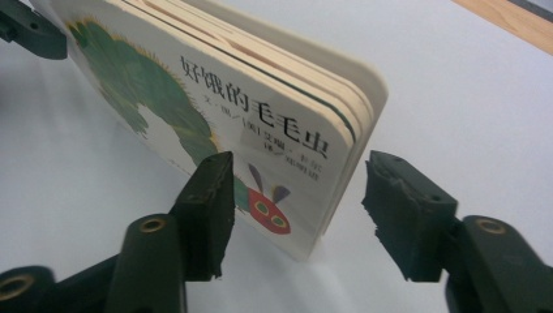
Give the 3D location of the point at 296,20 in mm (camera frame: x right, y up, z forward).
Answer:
(21, 140, 290)

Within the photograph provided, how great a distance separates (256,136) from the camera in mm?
89

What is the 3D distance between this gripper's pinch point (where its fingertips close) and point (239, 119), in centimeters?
3.6

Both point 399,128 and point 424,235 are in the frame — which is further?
point 399,128

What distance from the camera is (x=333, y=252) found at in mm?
167

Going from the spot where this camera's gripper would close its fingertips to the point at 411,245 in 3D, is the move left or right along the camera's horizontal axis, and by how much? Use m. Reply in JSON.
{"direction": "right", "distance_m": 0.026}

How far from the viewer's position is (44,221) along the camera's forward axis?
0.594 feet

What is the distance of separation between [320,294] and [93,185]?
165 millimetres

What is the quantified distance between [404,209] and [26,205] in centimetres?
23.0

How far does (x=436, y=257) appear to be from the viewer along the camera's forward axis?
0.072 m

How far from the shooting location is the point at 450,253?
0.225 feet

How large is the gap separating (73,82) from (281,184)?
24.7cm

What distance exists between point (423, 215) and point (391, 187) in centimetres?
1.3

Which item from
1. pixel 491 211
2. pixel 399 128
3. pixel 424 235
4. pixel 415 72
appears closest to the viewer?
pixel 424 235

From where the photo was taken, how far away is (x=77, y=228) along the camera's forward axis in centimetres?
17.8

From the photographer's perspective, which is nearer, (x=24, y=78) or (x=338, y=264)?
(x=338, y=264)

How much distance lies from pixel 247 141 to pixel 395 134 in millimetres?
154

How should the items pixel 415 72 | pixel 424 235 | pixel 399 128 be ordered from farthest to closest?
pixel 415 72
pixel 399 128
pixel 424 235

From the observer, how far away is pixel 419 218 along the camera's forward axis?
0.229 ft

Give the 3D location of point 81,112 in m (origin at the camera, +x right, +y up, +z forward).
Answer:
(-0.159, 0.035, 0.230)

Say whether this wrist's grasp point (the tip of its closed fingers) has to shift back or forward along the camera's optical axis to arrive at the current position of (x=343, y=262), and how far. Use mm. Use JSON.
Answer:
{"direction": "forward", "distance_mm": 52}

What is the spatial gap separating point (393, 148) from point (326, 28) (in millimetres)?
148

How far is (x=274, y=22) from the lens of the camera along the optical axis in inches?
11.34

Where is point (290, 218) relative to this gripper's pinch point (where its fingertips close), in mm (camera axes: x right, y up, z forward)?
(-3, -20, 8)

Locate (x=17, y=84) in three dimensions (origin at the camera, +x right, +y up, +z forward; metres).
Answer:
(-0.229, 0.064, 0.250)

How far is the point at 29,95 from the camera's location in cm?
24.2

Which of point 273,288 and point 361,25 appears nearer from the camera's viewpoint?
point 273,288
